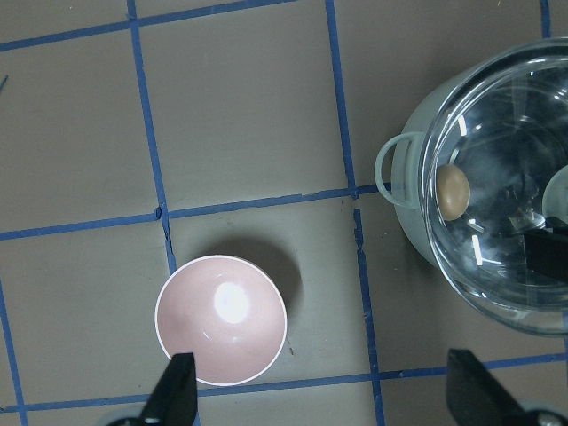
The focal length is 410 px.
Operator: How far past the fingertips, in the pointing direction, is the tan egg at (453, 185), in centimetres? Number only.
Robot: 27.0
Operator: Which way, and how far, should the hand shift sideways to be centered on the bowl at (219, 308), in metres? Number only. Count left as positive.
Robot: +0.100
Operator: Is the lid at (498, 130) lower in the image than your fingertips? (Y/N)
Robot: N.
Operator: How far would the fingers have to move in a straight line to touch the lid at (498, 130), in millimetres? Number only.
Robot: 396
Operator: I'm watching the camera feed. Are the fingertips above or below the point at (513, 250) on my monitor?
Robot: Below.
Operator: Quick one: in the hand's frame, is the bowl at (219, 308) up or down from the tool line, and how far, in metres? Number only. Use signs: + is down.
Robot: +0.102
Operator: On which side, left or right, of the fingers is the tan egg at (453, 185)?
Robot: right
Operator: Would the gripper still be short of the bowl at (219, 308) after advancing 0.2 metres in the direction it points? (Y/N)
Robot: Y.
